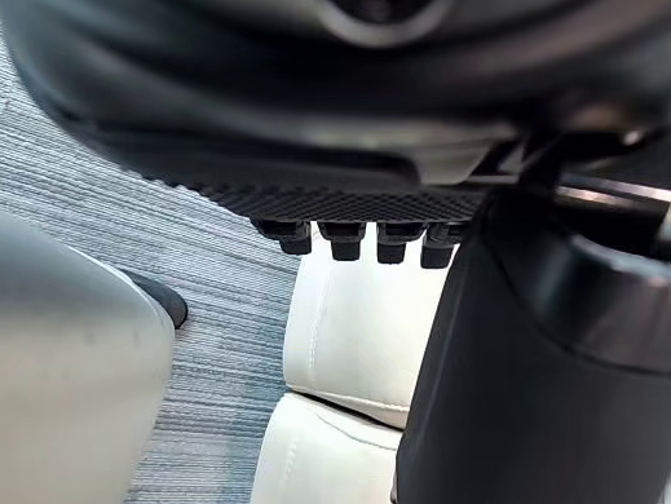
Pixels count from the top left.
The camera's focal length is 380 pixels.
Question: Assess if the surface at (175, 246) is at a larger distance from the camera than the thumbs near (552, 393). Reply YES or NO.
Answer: YES

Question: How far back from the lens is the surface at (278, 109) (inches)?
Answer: around 2.0 inches

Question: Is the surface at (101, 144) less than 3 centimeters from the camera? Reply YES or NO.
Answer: NO

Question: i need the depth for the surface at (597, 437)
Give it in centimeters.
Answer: around 4.3 centimeters

